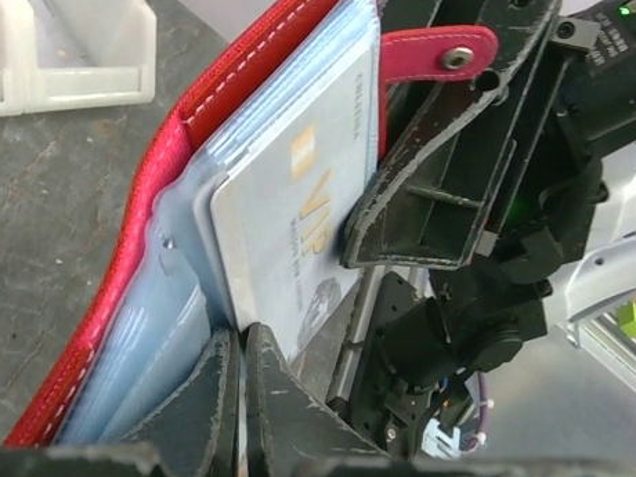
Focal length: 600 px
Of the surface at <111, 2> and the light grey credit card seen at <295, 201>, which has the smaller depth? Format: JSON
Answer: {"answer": "light grey credit card seen at <295, 201>"}
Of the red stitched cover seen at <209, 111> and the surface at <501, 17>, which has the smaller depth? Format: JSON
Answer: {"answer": "red stitched cover seen at <209, 111>"}
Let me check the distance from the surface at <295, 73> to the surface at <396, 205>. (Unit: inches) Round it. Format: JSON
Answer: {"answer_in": 3}
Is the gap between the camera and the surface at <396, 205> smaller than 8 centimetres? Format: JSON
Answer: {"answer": false}
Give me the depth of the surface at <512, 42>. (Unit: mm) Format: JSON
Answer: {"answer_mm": 202}
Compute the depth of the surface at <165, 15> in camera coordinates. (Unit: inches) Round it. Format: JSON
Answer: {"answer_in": 25}
